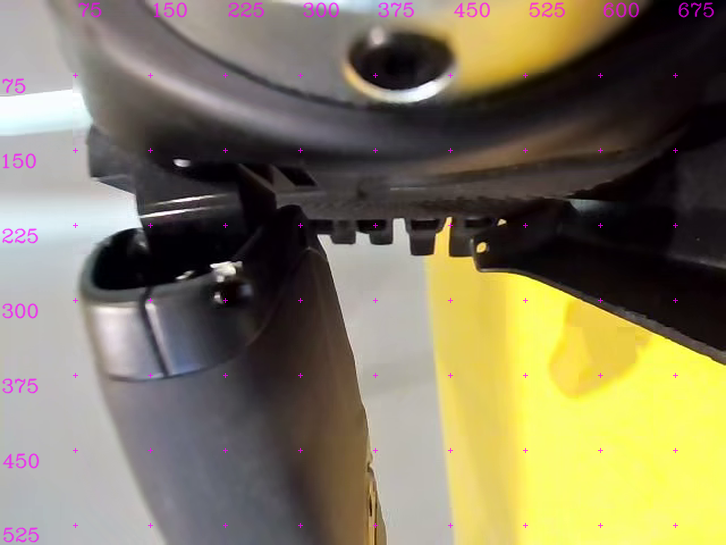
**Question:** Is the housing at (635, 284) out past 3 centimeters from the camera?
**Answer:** Yes.

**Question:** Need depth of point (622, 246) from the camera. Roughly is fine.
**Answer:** 9 centimeters.

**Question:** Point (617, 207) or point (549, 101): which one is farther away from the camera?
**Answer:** Point (617, 207).

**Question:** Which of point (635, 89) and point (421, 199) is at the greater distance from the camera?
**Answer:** Point (421, 199).

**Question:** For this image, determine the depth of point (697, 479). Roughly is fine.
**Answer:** 9 centimeters.

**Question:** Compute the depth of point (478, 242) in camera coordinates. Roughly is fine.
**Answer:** 11 centimeters.

